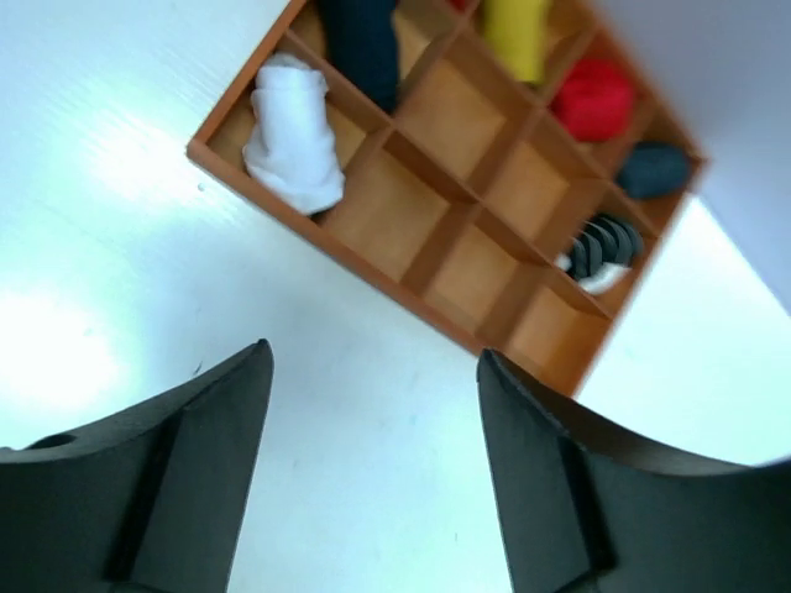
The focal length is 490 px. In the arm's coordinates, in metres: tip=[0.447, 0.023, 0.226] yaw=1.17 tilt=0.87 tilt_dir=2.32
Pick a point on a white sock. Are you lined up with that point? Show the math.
White sock: at (289, 155)
Where the gripper would land, going straight down: (257, 293)
Offset right in the image ≈ 0.012 m
Offset up in the image ≈ 0.089 m
Image right, in the arm's axes = (cos(yaw), sin(yaw)) = (cos(1.17), sin(1.17)) = (0.390, 0.921)
Image up, in the arm's axes = (-sin(yaw), cos(yaw)) = (-0.921, 0.390)
Move = offset right × image right + offset up × image up = 0.012 × (0.390, 0.921) + 0.089 × (-0.921, 0.390) = (-0.077, 0.046) m
Target = tip + move = (0.447, 0.023) + (-0.077, 0.046) = (0.370, 0.069) m
Distance to move = √((-0.077)² + 0.046²) = 0.090 m
Lined up (within 0.02 m)? 0.090 ≥ 0.02, so no
